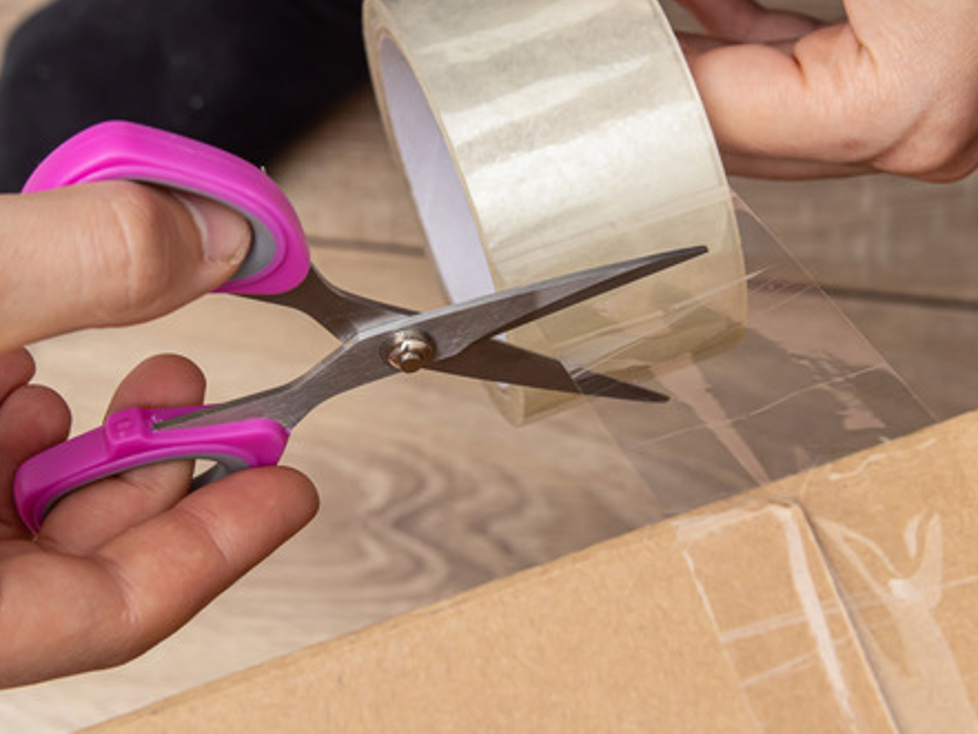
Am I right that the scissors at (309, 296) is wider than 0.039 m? yep
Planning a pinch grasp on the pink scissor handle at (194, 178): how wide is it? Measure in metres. I'd put it at 0.029 m.
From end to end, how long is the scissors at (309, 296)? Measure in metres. I'd put the scissors at (309, 296) at 0.159 m.
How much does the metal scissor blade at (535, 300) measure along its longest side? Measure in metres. My estimate is 0.066 m.
